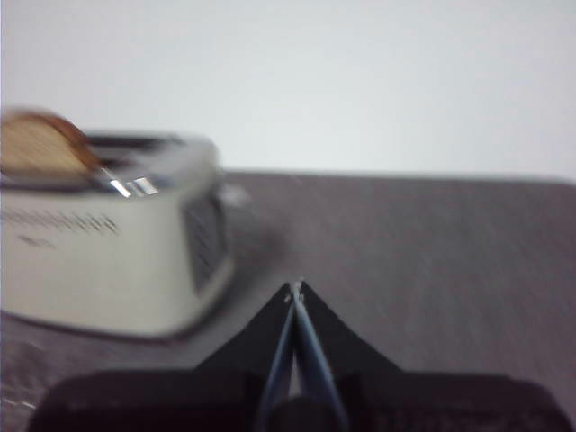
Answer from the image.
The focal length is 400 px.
Depth-wise, along the approach, the bread lies in front of the fingers by 249 millimetres.
For the fingers to line up with the toaster, the hand should shift 152 millimetres left.
For the fingers to line up with the bread, the hand should shift 220 millimetres left.
Measured along the approach axis, the fingertips are short of the toaster by 211 millimetres.
